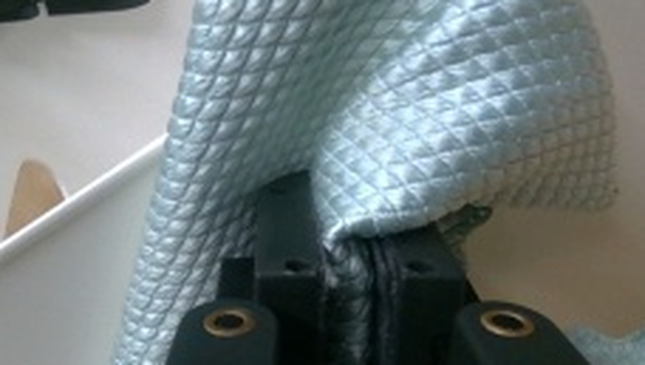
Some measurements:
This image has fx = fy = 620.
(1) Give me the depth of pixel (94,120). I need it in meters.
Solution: 0.273 m.
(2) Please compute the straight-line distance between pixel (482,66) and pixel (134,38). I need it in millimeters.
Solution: 219 mm.
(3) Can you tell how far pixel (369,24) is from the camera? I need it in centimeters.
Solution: 8.6 cm.
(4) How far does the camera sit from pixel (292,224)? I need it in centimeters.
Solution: 8.5 cm.
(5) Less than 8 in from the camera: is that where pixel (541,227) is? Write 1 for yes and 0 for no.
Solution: 1
